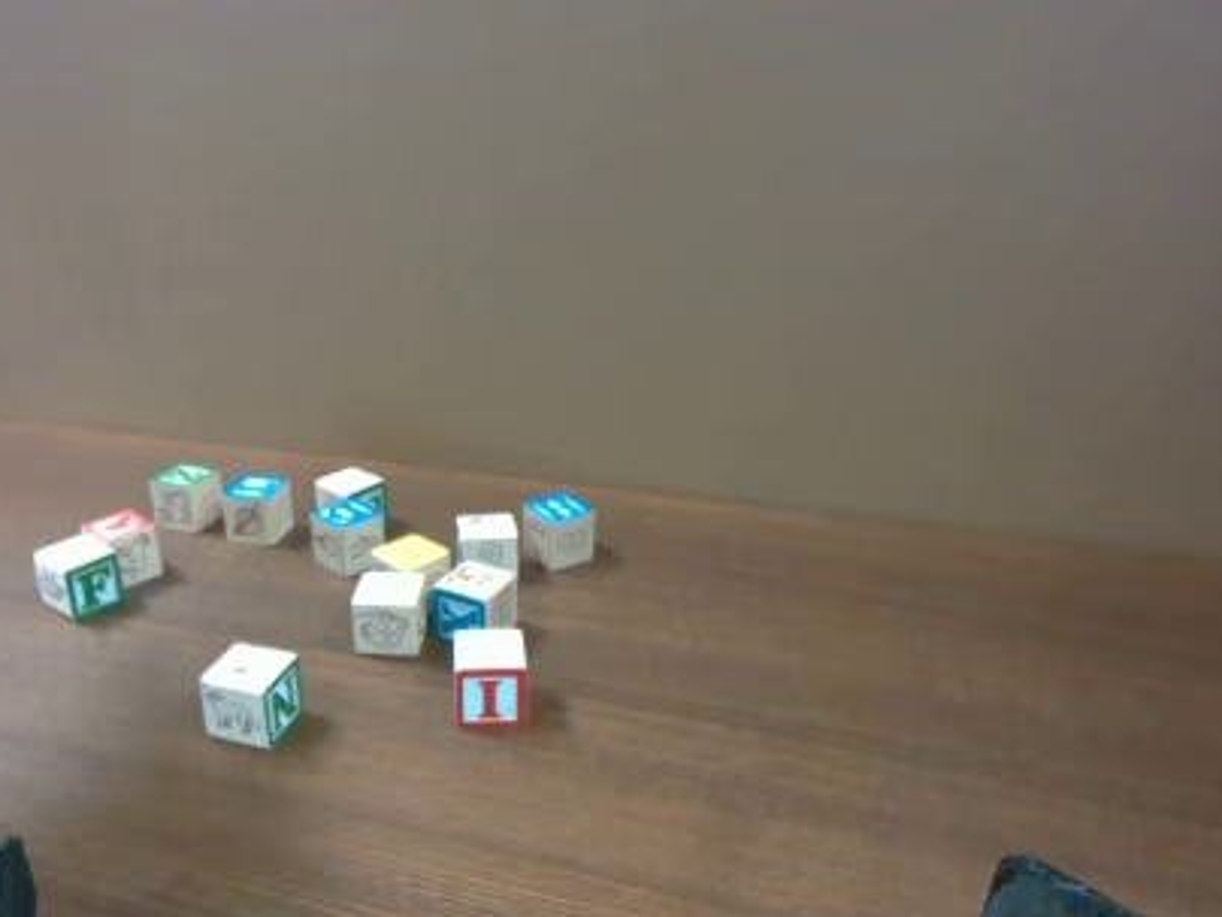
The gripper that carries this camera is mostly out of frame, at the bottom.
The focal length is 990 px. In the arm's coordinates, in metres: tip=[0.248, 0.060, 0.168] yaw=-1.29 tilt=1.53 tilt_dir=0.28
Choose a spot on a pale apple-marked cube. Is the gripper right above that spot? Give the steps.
Pale apple-marked cube: at (77, 564)
Where the gripper would land: below the image
Error right in the image ~ -0.216 m
Error up in the image ~ 0.361 m
Image right, in the arm's axes = (cos(yaw), sin(yaw)) = (cos(-1.29), sin(-1.29)) = (0.277, -0.961)
Image up, in the arm's axes = (-sin(yaw), cos(yaw)) = (0.961, 0.277)
Move = error right * image right + error up * image up = -0.216 * (0.277, -0.961) + 0.361 * (0.961, 0.277) = (0.287, 0.308) m
Target = tip + move = (0.248, 0.060) + (0.287, 0.308) = (0.535, 0.368) m
Length of the move = sqrt(0.287**2 + 0.308**2) = 0.421 m
Lined up (within 0.02 m)? 0.421 >= 0.02, so no
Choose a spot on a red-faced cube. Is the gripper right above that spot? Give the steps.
Red-faced cube: at (488, 667)
Where the gripper would land: below the image
Error right in the image ~ -0.009 m
Error up in the image ~ 0.268 m
Image right, in the arm's axes = (cos(yaw), sin(yaw)) = (cos(-1.29), sin(-1.29)) = (0.277, -0.961)
Image up, in the arm's axes = (-sin(yaw), cos(yaw)) = (0.961, 0.277)
Move = error right * image right + error up * image up = -0.009 * (0.277, -0.961) + 0.268 * (0.961, 0.277) = (0.255, 0.083) m
Target = tip + move = (0.248, 0.060) + (0.255, 0.083) = (0.503, 0.143) m
Length of the move = sqrt(0.255**2 + 0.083**2) = 0.268 m
Lined up (within 0.02 m)? 0.268 >= 0.02, so no
